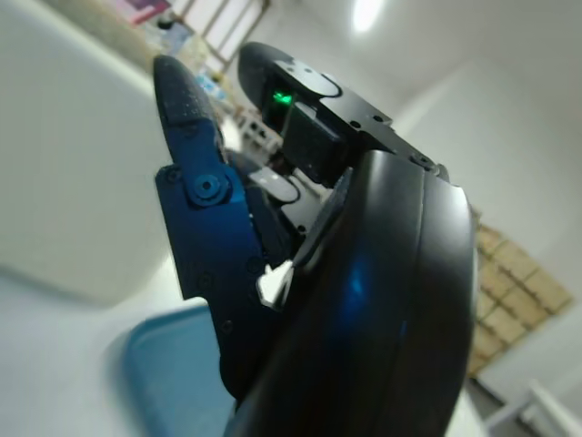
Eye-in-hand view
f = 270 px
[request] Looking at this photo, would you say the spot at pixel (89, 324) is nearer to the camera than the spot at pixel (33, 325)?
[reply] no
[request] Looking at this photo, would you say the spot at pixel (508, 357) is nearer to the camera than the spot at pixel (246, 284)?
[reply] no
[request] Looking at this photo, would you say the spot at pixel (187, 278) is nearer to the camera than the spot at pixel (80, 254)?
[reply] yes
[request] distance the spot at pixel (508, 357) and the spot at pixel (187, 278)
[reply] Roughly 429.5cm in a straight line.
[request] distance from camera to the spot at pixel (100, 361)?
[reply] The depth is 18.4cm.
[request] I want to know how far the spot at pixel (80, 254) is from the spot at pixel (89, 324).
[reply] Somewhere around 5.3cm.
